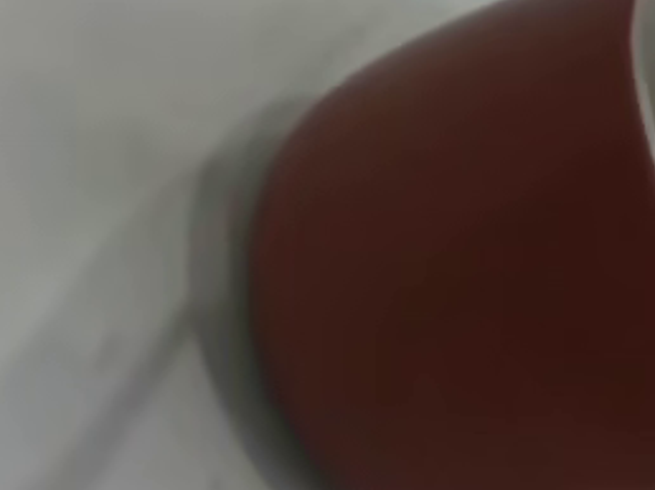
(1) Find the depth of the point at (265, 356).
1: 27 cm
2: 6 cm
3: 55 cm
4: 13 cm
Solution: 1
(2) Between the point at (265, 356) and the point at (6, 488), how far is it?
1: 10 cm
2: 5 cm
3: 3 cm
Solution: 2
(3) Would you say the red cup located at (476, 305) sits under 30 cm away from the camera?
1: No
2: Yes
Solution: 2
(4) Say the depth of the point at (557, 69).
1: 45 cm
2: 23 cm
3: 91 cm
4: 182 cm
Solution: 2
